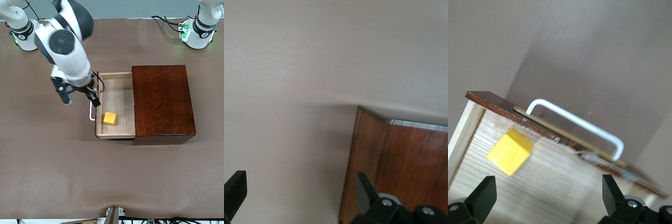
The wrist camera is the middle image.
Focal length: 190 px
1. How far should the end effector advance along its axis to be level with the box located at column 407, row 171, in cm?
Around 13.4 centimeters to go.
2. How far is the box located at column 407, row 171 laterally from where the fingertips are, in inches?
Approximately 6.5 inches right.
